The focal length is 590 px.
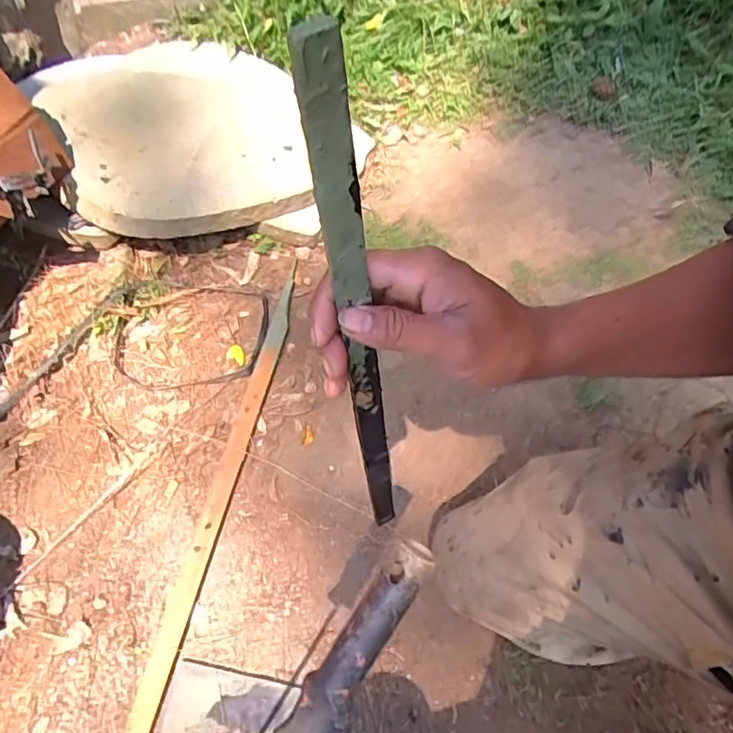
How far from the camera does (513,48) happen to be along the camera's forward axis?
139.7cm

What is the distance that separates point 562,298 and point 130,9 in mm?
1121

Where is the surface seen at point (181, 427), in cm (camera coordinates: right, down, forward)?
(-26.1, 8.6, 83.4)

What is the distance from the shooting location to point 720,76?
1300mm

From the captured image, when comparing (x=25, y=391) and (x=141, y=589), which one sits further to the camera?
(x=25, y=391)

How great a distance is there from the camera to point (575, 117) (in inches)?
51.24

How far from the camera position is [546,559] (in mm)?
570

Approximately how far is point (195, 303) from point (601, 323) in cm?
72.8

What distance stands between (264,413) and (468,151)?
29.51 inches

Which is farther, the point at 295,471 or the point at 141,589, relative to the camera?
the point at 295,471

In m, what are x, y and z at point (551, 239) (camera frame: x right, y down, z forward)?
(0.341, -0.234, 1.083)

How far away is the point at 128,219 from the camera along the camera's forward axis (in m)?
0.89

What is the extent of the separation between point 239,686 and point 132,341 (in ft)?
1.69

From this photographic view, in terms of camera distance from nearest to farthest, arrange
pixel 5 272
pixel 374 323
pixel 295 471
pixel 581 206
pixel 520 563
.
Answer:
pixel 374 323, pixel 520 563, pixel 295 471, pixel 5 272, pixel 581 206

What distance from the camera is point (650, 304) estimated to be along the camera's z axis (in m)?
0.37

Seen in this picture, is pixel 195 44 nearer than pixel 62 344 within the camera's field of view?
No

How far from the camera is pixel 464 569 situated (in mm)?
653

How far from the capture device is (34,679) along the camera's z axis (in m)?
0.67

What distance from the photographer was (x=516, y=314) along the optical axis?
1.070 ft

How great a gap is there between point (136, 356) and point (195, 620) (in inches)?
15.69

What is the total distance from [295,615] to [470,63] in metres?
1.27

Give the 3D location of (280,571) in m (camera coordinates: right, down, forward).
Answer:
(-0.109, 0.261, 0.746)

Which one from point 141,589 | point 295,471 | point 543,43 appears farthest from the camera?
point 543,43
